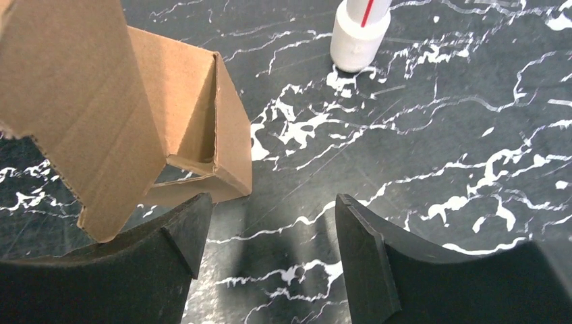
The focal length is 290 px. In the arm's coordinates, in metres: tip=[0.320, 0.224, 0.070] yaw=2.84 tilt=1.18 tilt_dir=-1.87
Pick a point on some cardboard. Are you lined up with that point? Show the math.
Cardboard: at (120, 97)
Spot straight below the gripper: (274, 214)
Gap right in the picture ≈ -0.039 m
Gap up in the picture ≈ 0.014 m
Picture right, in the arm's axes = (cos(yaw), sin(yaw)) = (cos(2.84), sin(2.84)) = (-0.955, 0.297)
Picture up, in the arm's axes = (-sin(yaw), cos(yaw)) = (-0.297, -0.955)
Move = gap right * picture right + gap up * picture up = -0.039 * (-0.955, 0.297) + 0.014 * (-0.297, -0.955) = (0.033, -0.025) m
Target = tip + move = (0.320, 0.224) + (0.033, -0.025) = (0.353, 0.199) m
Distance to move = sqrt(0.033^2 + (-0.025)^2) = 0.041 m
Lined up (within 0.02 m)? 0.041 >= 0.02, so no
